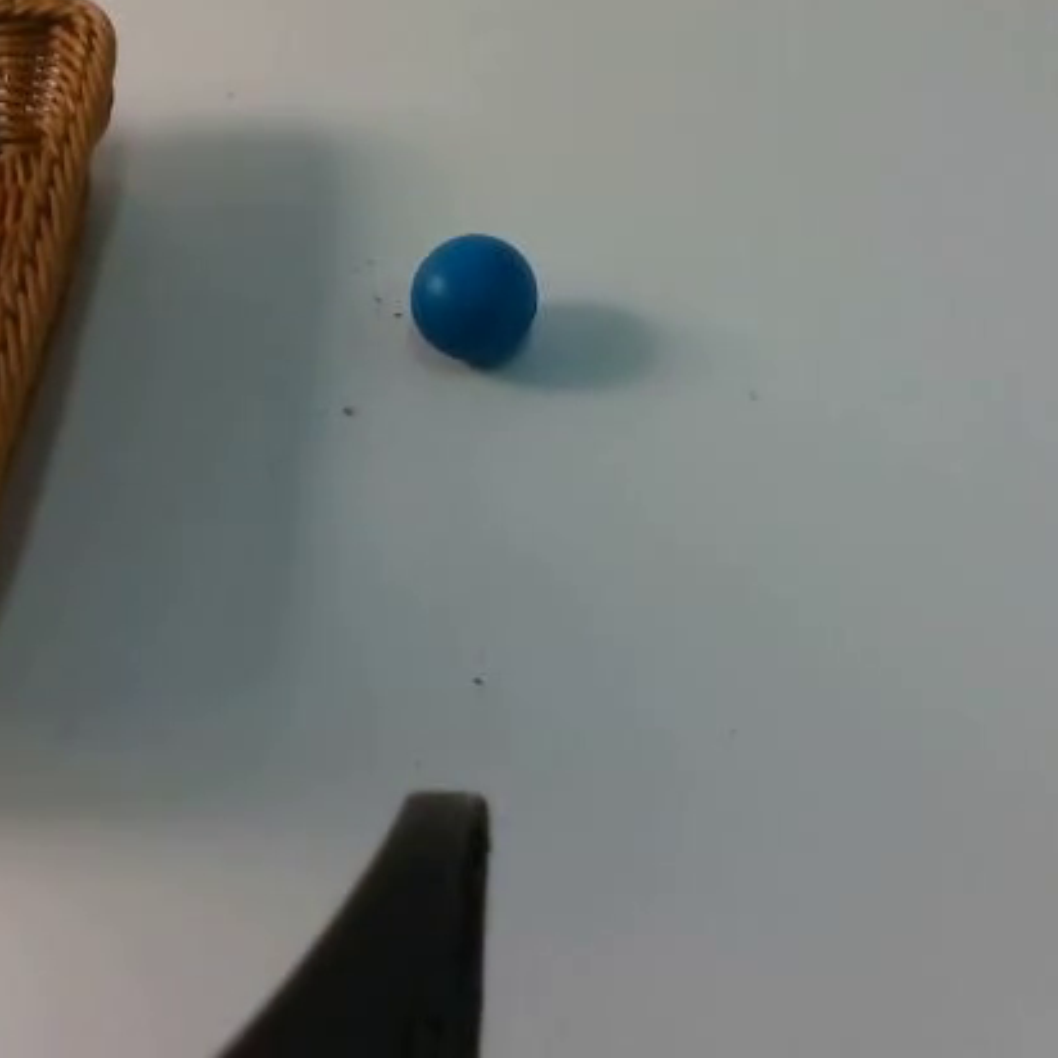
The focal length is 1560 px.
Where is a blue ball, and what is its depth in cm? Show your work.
Position in the image: (476, 299)
Edge pixels: (449, 356), (498, 240)
Apparent size = √((498 - 449)² + (356 - 240)²) = 126 px
Actual size ≈ 4.1 cm
Distance from the camera = focal length × actual size / apparent size = 1560 × 4.1 / 126 = 50.8 cm
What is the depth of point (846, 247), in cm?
55.5
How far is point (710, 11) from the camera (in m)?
0.654
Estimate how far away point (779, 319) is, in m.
0.533
